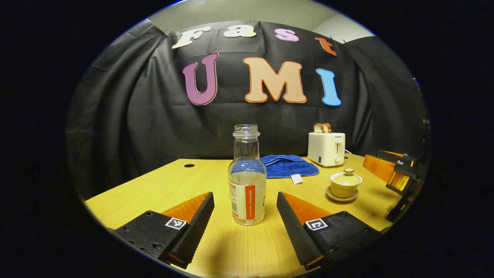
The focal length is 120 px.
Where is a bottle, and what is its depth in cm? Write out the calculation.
Pixel: (246, 168)
Edges: (229, 175), (266, 175)
Size in the image = 266 − 229 = 37 px
Real size ≈ 5.2 cm
Distance from the camera = focal length × real size / size in the image = 120 × 5.2 / 37 = 16.9 cm
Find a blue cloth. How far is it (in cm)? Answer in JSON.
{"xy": [283, 165], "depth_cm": 44.9}
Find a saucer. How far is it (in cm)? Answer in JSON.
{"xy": [332, 196], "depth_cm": 19.8}
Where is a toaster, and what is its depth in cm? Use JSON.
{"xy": [326, 143], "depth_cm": 41.9}
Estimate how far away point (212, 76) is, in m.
0.557
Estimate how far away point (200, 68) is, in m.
0.554
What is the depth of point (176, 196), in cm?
25.9
